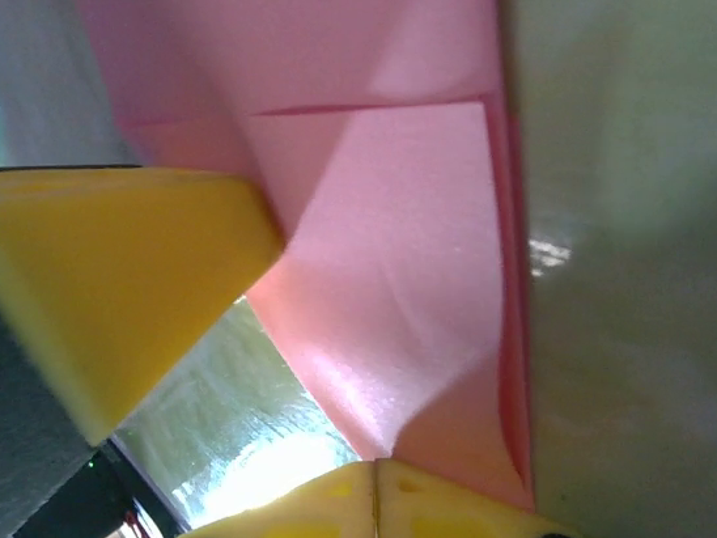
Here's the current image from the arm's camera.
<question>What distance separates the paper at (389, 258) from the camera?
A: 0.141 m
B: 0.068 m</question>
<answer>B</answer>
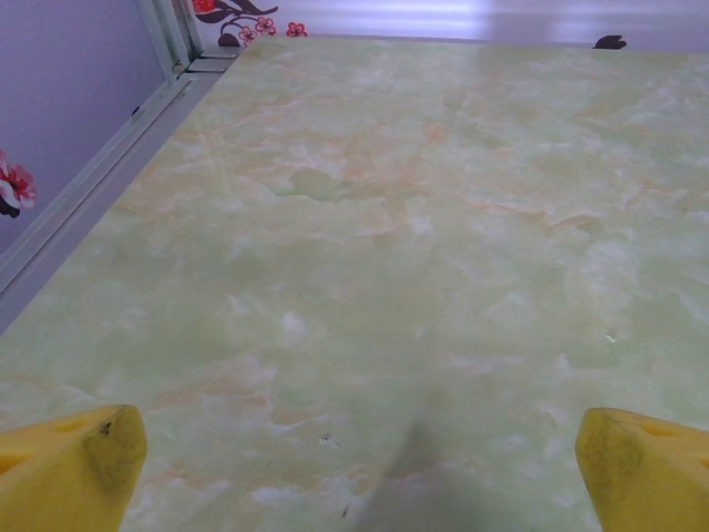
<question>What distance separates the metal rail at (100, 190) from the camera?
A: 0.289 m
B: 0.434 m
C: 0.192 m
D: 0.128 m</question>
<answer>A</answer>
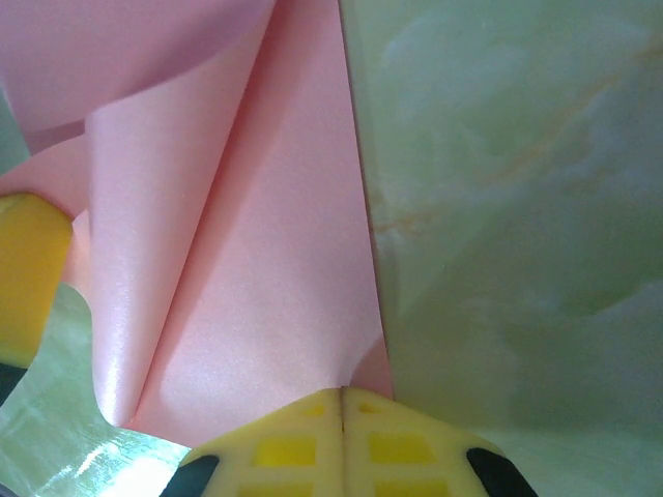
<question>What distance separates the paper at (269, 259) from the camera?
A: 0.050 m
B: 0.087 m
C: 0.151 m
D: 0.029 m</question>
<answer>B</answer>
